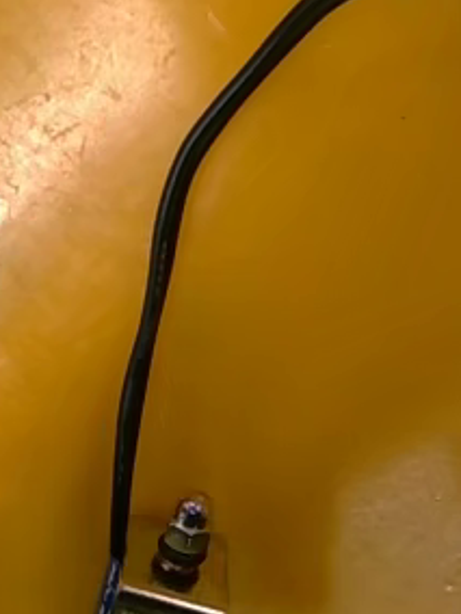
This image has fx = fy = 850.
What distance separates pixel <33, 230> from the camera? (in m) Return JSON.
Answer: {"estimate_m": 0.101}
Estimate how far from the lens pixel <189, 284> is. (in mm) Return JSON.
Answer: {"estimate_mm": 103}
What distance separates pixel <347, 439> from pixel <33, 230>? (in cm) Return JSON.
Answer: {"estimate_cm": 4.7}
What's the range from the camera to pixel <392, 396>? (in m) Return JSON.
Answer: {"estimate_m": 0.108}
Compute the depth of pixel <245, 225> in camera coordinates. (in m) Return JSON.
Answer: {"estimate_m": 0.101}
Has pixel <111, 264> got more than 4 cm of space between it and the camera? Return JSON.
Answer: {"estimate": true}
